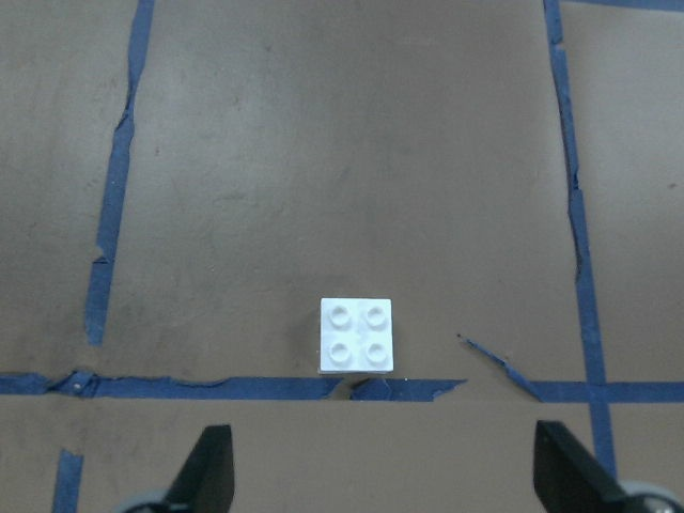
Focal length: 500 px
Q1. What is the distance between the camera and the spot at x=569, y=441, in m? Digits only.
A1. 0.129

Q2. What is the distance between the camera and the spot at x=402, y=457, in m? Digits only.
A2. 0.224

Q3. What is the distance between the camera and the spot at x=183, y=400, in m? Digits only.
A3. 0.223

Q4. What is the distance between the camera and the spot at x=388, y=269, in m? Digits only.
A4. 0.249

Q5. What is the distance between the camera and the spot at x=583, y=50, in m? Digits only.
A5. 0.296

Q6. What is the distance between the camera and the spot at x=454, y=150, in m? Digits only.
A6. 0.270

